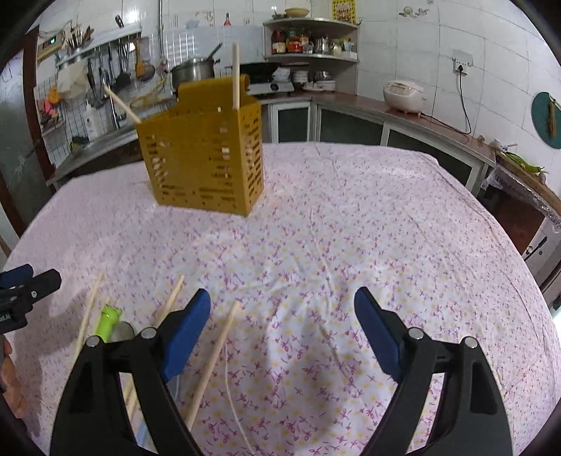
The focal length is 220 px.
### What distance separates pixel <198, 138> from the camera (inches)?
8.2 inches

### Please verify whether the lens is less than 4.1 inches from the perforated mustard-yellow plastic utensil caddy located at <207, 158>. Write 1 for yes and 0 for no.
0

### the depth at the metal spoon located at <123, 332> (inches)?
5.3 inches

### How much more depth does pixel <259, 219> have than pixel <253, 323> (inches)?
3.8 inches

### Out of pixel <372, 292> and pixel <277, 239>, which is closer in?
pixel <372, 292>

